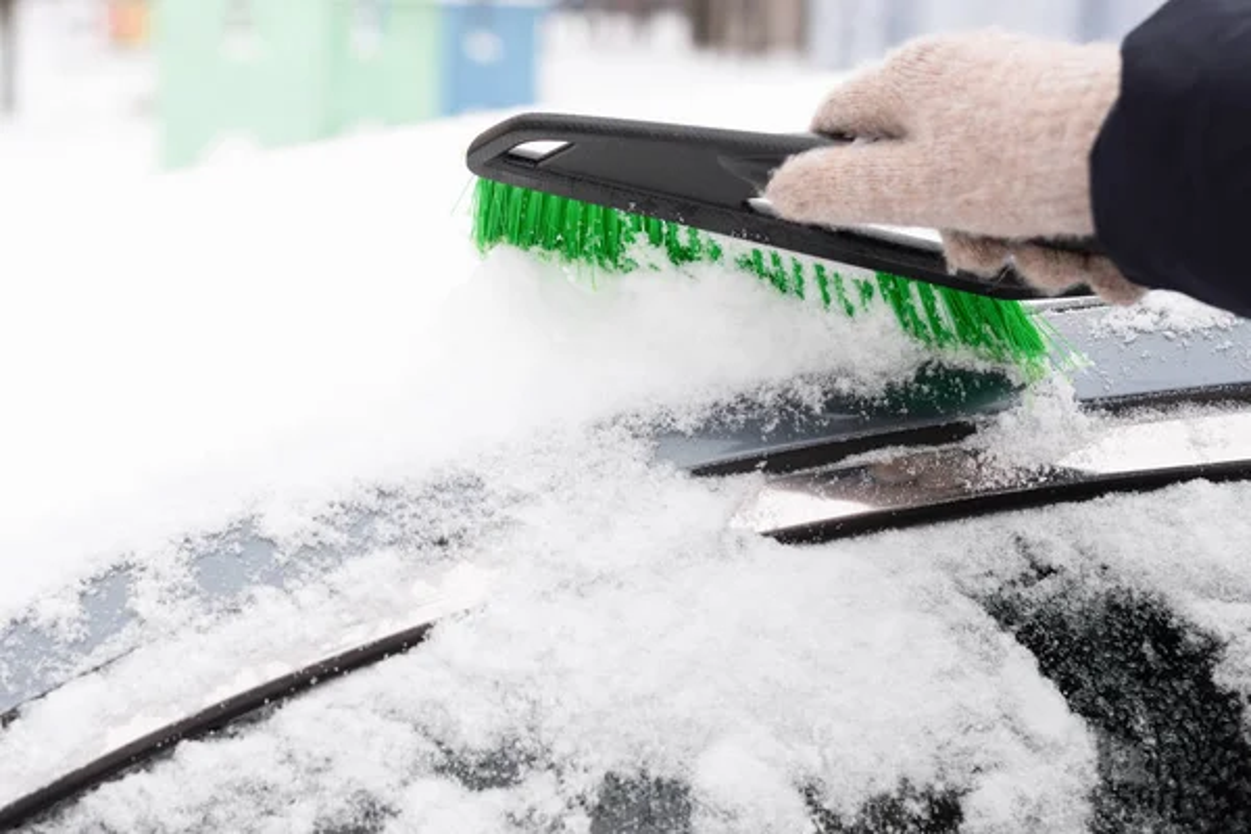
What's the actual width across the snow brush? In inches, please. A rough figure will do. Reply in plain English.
Measured across, the snow brush comes to 2 inches.

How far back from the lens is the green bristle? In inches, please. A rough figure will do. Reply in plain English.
From where the picture was taken, the green bristle is about 35 inches away.

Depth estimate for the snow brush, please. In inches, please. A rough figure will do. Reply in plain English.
In camera coordinates, the snow brush has a depth of 33 inches.

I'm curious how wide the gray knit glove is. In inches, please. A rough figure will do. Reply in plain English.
The span of the gray knit glove from edge to edge is 4 inches.

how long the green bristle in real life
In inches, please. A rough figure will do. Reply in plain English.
End to end, the green bristle spans about 11 inches.

